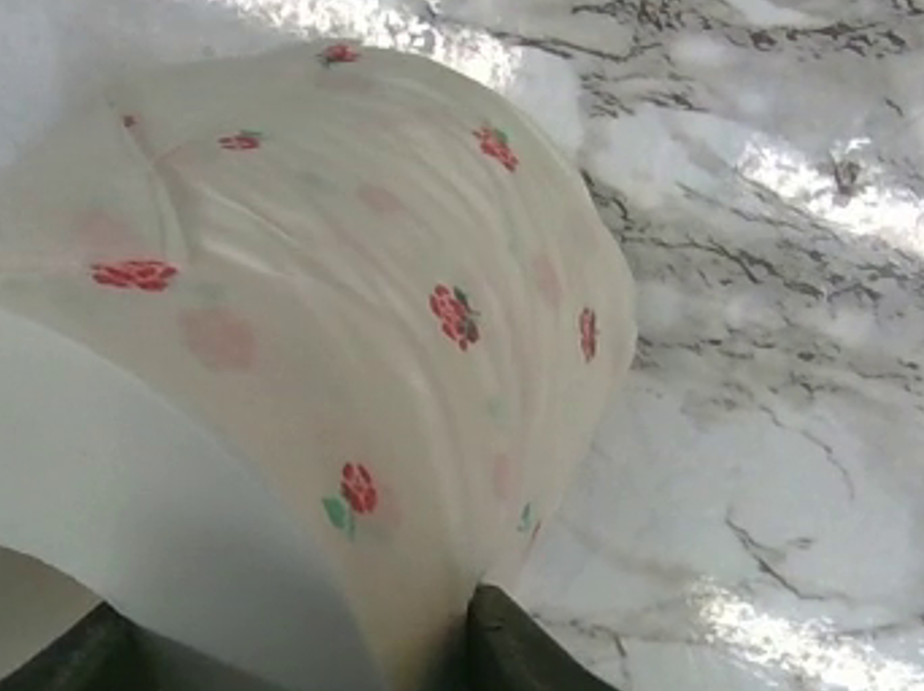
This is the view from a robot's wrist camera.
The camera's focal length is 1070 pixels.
Q1. Need the left-right offset of the white paper towel roll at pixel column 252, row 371 wrt the fingertips. Report lengths in metres. Format: JSON Count right as positive.
A1. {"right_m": -0.005}

Q2. Camera distance of the white paper towel roll (metres)? Format: JSON
A2. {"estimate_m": 0.118}

